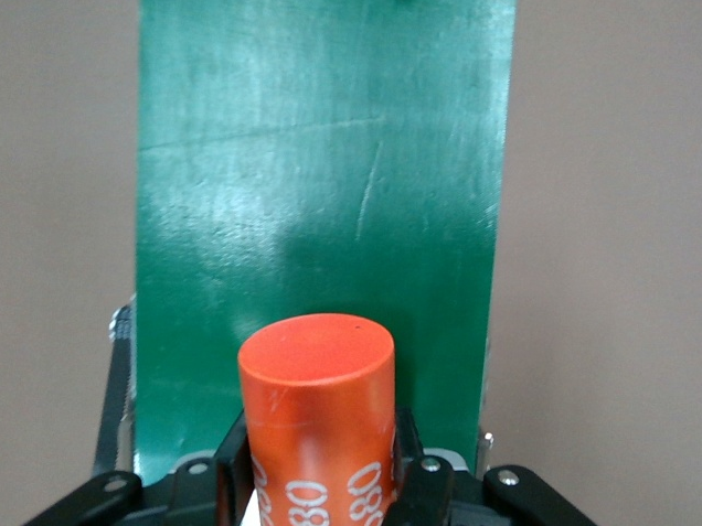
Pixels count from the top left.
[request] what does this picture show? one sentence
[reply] a black gripper is holding an orange cylinder with white lettering, with a shiny green panel behind it and a plain beige-grey background.
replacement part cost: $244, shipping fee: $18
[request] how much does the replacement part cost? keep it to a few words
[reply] it costs $244
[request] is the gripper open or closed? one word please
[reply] closed
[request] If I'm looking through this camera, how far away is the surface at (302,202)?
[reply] 171 mm
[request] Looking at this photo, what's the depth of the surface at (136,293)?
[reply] 177 mm
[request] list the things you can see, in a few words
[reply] orange cylinder, green panel, black gripper fingers, screws
